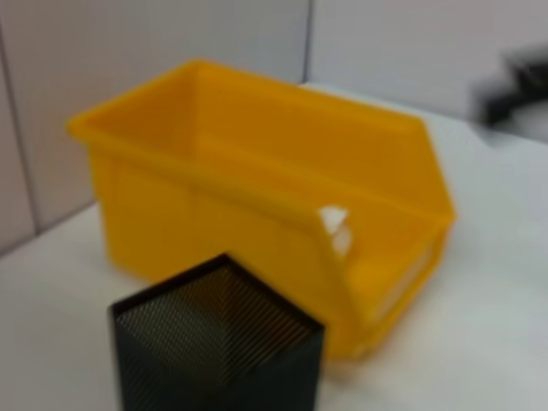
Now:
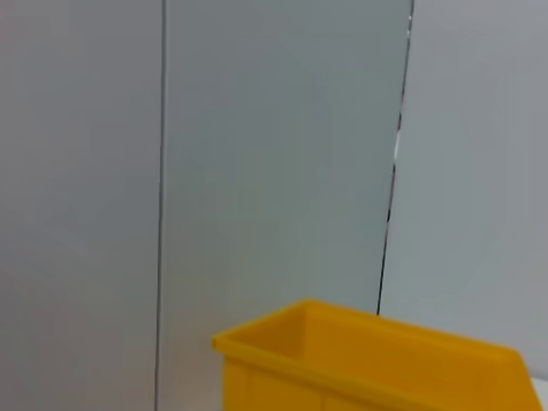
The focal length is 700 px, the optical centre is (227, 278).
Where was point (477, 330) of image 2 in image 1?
[417, 70]
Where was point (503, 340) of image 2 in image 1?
[444, 80]
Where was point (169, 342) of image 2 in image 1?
[34, 120]
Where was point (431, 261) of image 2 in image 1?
out of view
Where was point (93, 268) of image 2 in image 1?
out of view
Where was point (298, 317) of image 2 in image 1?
[187, 81]
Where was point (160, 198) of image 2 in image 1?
out of view
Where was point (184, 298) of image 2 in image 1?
[45, 66]
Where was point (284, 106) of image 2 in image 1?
out of view
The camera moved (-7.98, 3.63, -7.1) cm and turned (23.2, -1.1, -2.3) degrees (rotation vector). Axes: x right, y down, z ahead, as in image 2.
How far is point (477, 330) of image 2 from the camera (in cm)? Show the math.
Same point in image 1: (417, 70)
Lens distortion: small
With the camera's turn undone = (417, 70) rotated by (-23.2, 1.1, 2.3) degrees = (427, 367)
Shift in x = 427 - 477 = -50 px
Pixels from centre = 427 - 227 = 200 px
Depth = (focal length * move right - pixels from centre * move ahead) / shift = (700 * (-7.98) - 200 * (-7.1)) / (-50) = (-5586 - (-1420)) / (-50) = -4166 / (-50) = 83.3 cm
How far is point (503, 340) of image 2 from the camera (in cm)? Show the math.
Same point in image 1: (444, 80)
Lens distortion: small
With the camera's turn undone = (444, 80) rotated by (-23.2, 1.1, 2.3) degrees = (455, 378)
Shift in x = 455 - 503 = -48 px
Pixels from centre = 455 - 227 = 228 px
Depth = (focal length * move right - pixels from centre * move ahead) / shift = (700 * (-7.98) - 228 * (-7.1)) / (-48) = (-5586 - (-1618.8)) / (-48) = -3967.2 / (-48) = 82.6 cm
